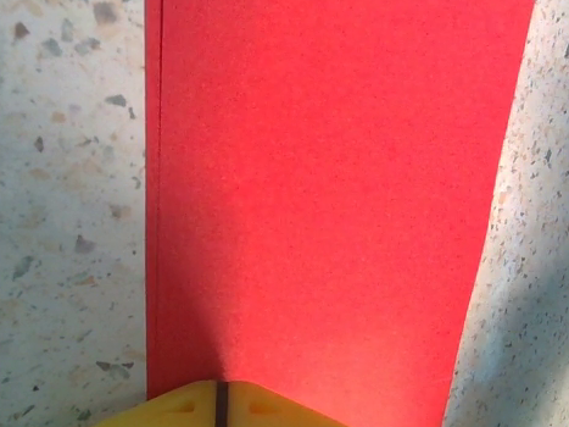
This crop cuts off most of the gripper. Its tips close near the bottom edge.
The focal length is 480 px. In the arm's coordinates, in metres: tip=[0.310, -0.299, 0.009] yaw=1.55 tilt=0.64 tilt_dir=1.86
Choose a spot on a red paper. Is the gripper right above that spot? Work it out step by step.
Red paper: at (333, 81)
Where the gripper would land: (216, 401)
Error right in the image: about 0.026 m
Error up in the image: about 0.062 m
Image right, in the arm's axes = (cos(yaw), sin(yaw)) = (cos(1.55), sin(1.55)) = (0.021, 1.000)
Image up, in the arm's axes = (-sin(yaw), cos(yaw)) = (-1.000, 0.021)
Move = error right * image right + error up * image up = 0.026 * (0.021, 1.000) + 0.062 * (-1.000, 0.021) = (-0.061, 0.027) m
New position = tip + move = (0.310, -0.299) + (-0.061, 0.027) = (0.249, -0.272) m
Distance to move = sqrt((-0.061)^2 + 0.027^2) = 0.067 m
Lined up (within 0.02 m)? 0.067 >= 0.02, so no
